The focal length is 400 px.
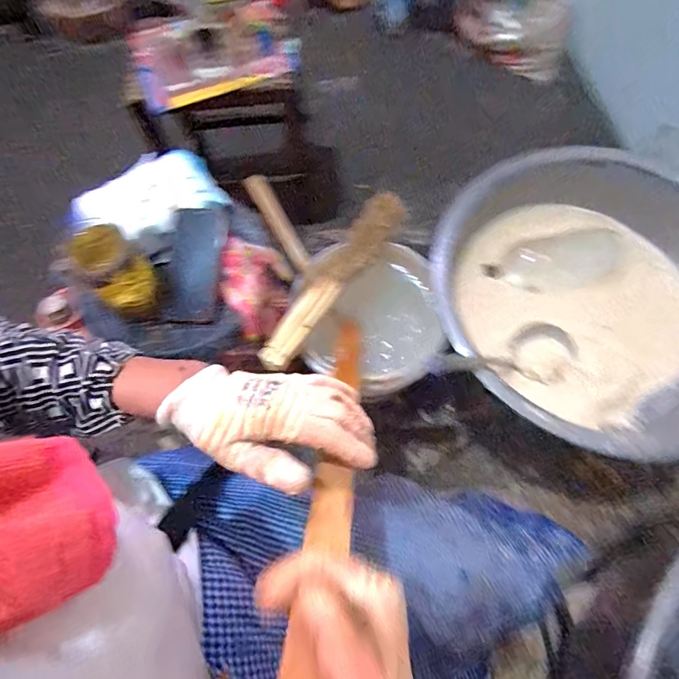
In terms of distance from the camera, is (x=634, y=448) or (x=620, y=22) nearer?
(x=634, y=448)

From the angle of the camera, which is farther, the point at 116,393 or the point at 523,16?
the point at 523,16

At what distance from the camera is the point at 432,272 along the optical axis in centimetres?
67.2

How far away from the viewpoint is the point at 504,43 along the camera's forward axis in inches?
51.54

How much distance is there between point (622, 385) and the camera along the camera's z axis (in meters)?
0.70

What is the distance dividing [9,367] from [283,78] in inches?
29.42

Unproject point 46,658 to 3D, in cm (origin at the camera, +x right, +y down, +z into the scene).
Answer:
(-12.3, 13.3, 16.8)

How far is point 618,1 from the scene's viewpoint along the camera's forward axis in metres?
1.32

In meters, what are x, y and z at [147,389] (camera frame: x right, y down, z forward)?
(-0.156, 0.041, 0.328)

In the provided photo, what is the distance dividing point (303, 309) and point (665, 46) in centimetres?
162.6

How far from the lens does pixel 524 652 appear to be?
0.80 metres

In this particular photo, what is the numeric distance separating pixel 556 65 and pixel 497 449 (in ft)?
3.98

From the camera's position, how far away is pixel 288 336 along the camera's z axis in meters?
0.60

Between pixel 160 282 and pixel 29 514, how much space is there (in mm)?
425

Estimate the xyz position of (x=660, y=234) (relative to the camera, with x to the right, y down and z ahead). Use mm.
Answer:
(589, -193, 739)

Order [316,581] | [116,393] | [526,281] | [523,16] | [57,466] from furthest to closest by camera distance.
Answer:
[523,16], [526,281], [116,393], [316,581], [57,466]

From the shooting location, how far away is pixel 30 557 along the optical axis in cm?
15.6

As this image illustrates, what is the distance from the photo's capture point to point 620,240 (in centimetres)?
76.0

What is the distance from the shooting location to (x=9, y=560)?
0.15 meters

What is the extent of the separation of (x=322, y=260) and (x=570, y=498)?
74.2cm

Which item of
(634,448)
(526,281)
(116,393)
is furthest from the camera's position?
(526,281)

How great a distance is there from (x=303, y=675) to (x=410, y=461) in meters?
0.77
